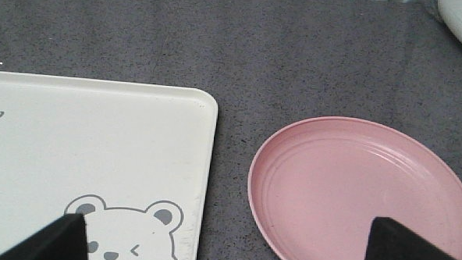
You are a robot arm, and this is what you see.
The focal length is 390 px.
### Does the tray at (117, 153) come after or before the image centre in a left-to-right scan? Return JSON.
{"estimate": "before"}

### If this photo were printed and then turned round through a full circle, which side would the pink plate at (325, 175) be on, right or left? Return JSON.
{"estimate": "right"}

